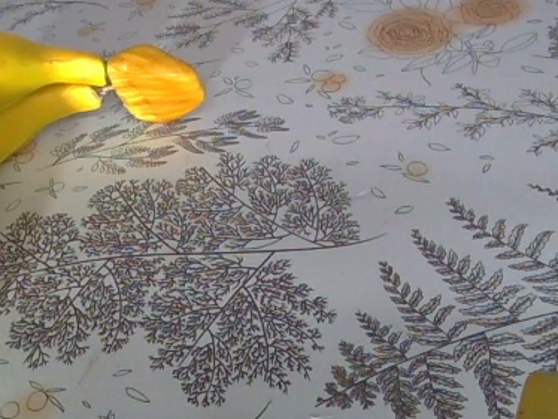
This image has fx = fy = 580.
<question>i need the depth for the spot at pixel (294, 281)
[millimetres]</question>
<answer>201 millimetres</answer>
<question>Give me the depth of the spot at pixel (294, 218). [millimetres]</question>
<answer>219 millimetres</answer>
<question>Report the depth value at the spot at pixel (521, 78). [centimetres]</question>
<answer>25.7 centimetres</answer>
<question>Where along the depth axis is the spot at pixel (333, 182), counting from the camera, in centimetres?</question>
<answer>22.9 centimetres</answer>
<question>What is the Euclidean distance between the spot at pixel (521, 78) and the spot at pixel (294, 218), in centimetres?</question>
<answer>12.0 centimetres</answer>
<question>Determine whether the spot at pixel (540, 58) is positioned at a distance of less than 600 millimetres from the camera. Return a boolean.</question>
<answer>True</answer>
